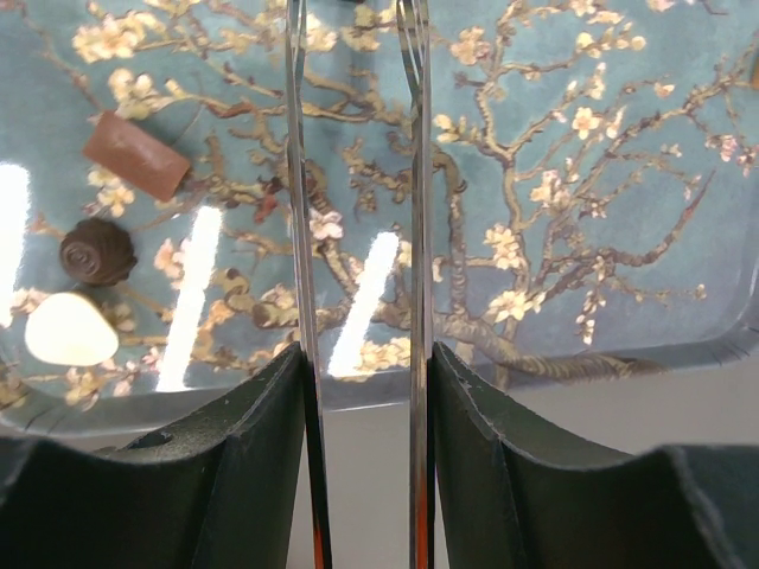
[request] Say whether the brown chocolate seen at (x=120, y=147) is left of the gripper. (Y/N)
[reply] Y
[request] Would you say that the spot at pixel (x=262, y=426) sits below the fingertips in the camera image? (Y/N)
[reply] Y.
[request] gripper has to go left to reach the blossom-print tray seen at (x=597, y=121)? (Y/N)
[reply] N
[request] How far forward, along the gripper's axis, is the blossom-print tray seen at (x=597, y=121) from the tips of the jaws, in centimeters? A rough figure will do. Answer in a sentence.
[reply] The remaining forward travel before the fingers are even with the blossom-print tray seen at (x=597, y=121) is 14 cm.
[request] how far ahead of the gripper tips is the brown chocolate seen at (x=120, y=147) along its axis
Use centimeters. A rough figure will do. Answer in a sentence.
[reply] The forward distance from the fingertips along the gripper's axis to the brown chocolate seen at (x=120, y=147) is 8 cm.
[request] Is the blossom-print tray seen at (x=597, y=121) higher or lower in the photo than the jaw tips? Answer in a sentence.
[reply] The blossom-print tray seen at (x=597, y=121) is higher in the photo.
